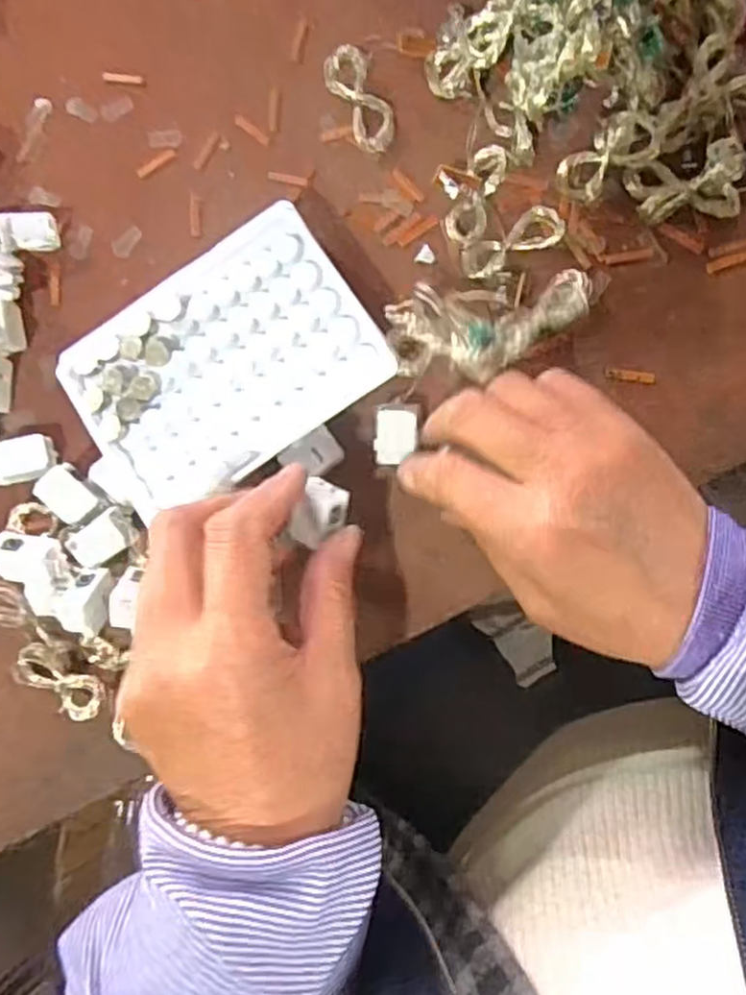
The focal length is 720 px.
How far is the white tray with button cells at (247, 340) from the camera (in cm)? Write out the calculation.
Edge pixels: (100, 453), (346, 282)
Real size: about 13.5 cm
Apparent size = sqrt((346 - 100)^2 + (453 - 282)^2) = 300 px
Depth = focal length * real size / apparent size = 720 * 13.5 / 300 = 32.4 cm
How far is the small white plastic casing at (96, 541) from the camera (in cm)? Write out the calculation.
Edge pixels: (68, 552), (131, 512)
Real size: about 3.4 cm
Apparent size = sqrt((131 - 68)^2 + (552 - 512)^2) = 75 px
Depth = focal length * real size / apparent size = 720 * 3.4 / 75 = 32.6 cm
